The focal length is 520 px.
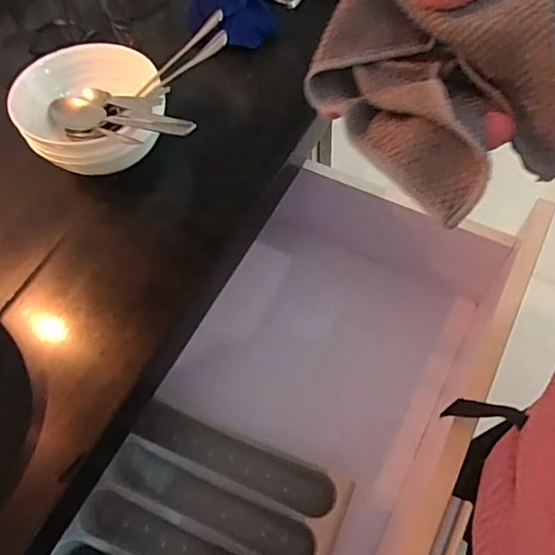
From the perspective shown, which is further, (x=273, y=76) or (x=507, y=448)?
(x=273, y=76)

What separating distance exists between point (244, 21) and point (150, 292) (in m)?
0.339

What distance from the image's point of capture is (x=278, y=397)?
2.298 ft

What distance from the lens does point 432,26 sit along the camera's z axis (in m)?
0.237

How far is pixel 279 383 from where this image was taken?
2.332 feet

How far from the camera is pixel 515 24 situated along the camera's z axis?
0.700 ft

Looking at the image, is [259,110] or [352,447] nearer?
[259,110]

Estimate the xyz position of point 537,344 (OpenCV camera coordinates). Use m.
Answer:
(0.630, 0.162, 1.273)

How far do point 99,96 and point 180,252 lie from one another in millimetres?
177

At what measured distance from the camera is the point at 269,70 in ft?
2.007

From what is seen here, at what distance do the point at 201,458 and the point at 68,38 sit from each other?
21.83 inches

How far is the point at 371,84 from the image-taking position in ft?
0.846

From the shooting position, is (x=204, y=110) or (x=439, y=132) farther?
(x=204, y=110)

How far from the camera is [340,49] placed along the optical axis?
26.2cm

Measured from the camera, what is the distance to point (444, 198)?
0.721 ft

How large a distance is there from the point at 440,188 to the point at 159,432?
0.537 metres

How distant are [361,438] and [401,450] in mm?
50

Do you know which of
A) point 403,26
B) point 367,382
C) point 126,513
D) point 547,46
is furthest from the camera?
point 367,382

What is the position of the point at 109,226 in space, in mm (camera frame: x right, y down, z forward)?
(-166, -51, 518)

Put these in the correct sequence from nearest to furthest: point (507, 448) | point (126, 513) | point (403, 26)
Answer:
point (403, 26)
point (507, 448)
point (126, 513)

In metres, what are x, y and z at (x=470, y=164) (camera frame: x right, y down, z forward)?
(0.080, -0.047, 0.217)

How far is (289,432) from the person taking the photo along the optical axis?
66.2 cm

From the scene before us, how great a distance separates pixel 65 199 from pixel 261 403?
0.427 meters
